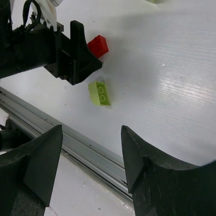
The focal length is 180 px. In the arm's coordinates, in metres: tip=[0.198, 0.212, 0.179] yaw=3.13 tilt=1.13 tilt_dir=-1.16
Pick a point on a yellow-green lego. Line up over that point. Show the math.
Yellow-green lego: pixel (99, 94)
Where the gripper would land: (164, 127)
Gap right in the image ~ -0.109 m
Gap up in the image ~ 0.060 m
Image right, in the arm's axes = (cos(yaw), sin(yaw)) = (cos(3.13), sin(3.13)) = (-1.000, 0.012)
Image up, in the arm's axes = (-sin(yaw), cos(yaw)) = (-0.012, -1.000)
Move = gap right * image right + gap up * image up = -0.109 * (-1.000, 0.012) + 0.060 * (-0.012, -1.000) = (0.108, -0.061) m
Goal = tip + move = (0.198, 0.212) + (0.108, -0.061) = (0.306, 0.151) m
Distance to move = sqrt(0.108**2 + (-0.061)**2) = 0.124 m
Lined up before moving (within 0.02 m)? 0.124 >= 0.02, so no
